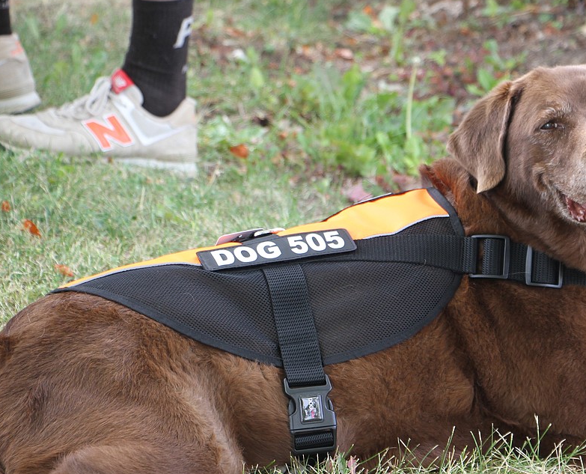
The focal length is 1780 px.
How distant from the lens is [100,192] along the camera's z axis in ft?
28.1

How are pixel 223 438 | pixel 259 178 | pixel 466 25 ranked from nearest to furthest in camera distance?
pixel 223 438 → pixel 259 178 → pixel 466 25

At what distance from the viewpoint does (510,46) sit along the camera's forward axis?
13568 millimetres

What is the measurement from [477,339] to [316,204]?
4.27 metres

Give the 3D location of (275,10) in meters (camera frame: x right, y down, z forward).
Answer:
(-0.15, -1.94, 15.34)

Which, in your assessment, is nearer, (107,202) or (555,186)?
(555,186)

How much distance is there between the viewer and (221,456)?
4.98 m

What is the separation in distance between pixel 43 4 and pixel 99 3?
0.53 meters

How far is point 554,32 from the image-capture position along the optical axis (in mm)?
13576

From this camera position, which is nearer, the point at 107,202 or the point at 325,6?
the point at 107,202

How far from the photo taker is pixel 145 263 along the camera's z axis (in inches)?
212

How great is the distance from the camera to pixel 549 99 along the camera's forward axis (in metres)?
5.63

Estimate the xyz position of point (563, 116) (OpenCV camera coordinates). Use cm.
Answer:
(85, -38, 559)

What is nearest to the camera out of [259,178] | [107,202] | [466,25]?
[107,202]

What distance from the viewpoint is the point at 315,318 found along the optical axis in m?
5.27

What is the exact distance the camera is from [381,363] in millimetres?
5316

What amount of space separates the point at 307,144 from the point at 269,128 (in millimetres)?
697

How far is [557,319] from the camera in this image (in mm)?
5459

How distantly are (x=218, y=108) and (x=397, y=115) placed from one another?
1191 mm

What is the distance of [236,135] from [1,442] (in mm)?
6077

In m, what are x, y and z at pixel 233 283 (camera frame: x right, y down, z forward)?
(-0.17, 0.14, 5.20)

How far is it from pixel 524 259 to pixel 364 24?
9634mm
